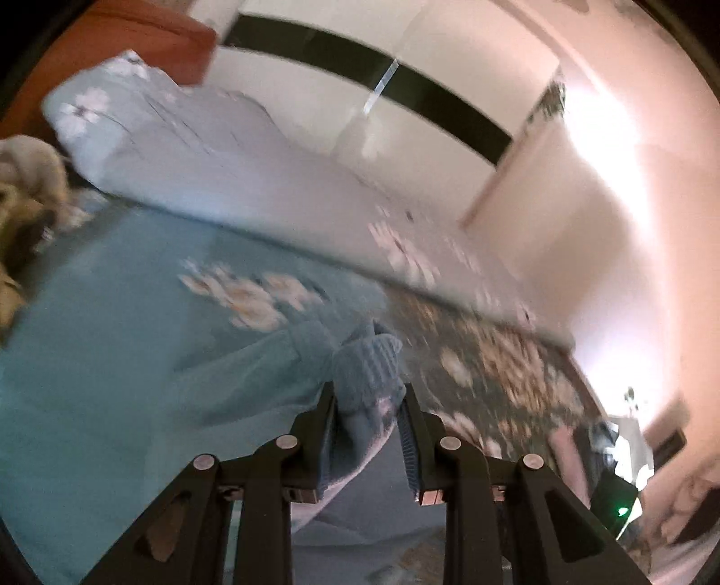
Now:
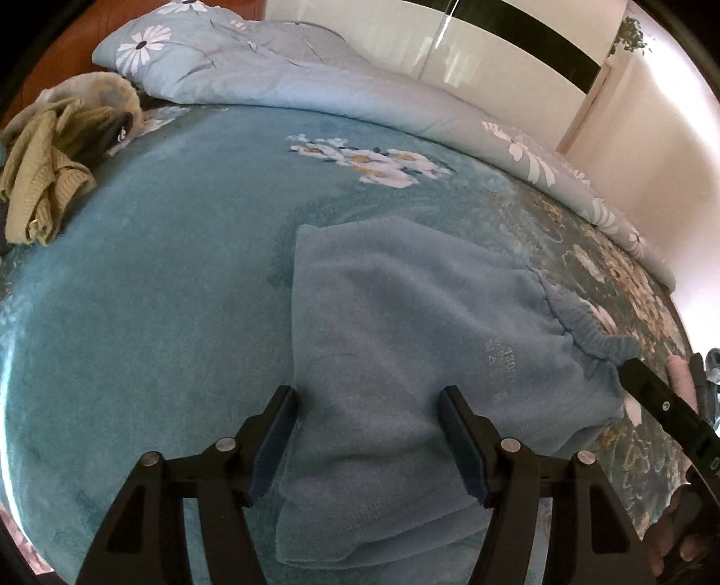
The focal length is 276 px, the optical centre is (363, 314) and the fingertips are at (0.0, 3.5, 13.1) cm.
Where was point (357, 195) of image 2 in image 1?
[227, 343]
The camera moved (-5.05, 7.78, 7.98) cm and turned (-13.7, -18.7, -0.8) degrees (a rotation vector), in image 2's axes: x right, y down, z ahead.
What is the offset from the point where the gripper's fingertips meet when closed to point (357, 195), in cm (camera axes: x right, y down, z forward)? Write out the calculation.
Match in image 1: (227, 343)
Lens distortion: too large to triangulate
Depth by eye ≈ 26.5 cm
Right of the camera ≈ -0.6 cm
Down from the camera ≈ -12.2 cm
From the fingertips = (right, down, depth) − fingertips = (-0.6, -12.2, 26.5) − (0.0, 3.5, 13.1) = (-0.6, -15.7, 13.4) cm
Would closing now pinch that exact spot? no
